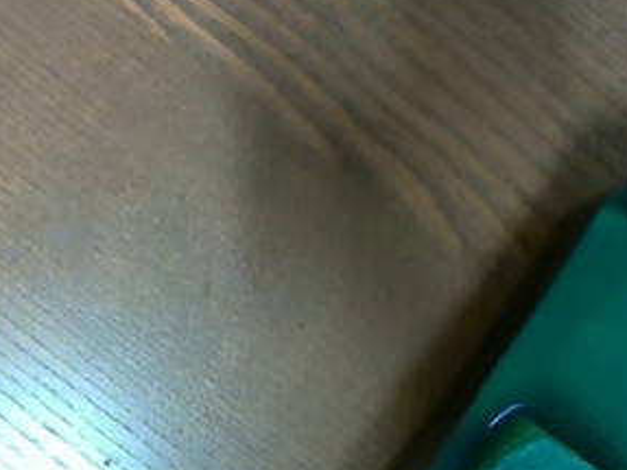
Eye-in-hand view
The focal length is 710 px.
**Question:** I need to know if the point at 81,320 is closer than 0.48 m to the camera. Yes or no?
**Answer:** yes

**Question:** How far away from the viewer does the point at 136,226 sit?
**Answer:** 0.265 m

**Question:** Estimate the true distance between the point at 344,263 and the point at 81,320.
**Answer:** 0.102 m

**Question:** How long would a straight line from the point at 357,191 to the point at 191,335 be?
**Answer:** 0.085 m

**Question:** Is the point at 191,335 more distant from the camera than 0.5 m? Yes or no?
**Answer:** no

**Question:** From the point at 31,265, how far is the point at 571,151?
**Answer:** 0.215 m

